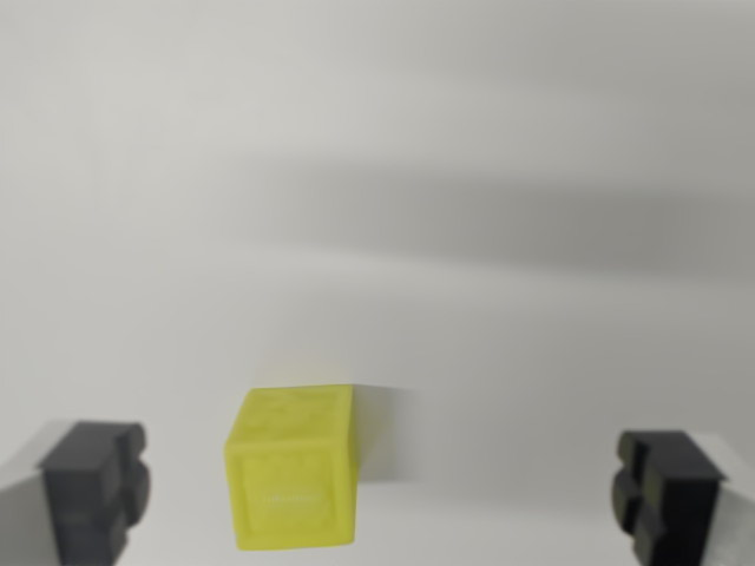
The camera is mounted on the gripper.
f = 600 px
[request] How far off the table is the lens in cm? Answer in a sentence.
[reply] The camera is 28.5 cm above the table.
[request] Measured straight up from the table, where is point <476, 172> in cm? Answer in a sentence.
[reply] Relative to the table, the height of point <476, 172> is 0.0 cm.
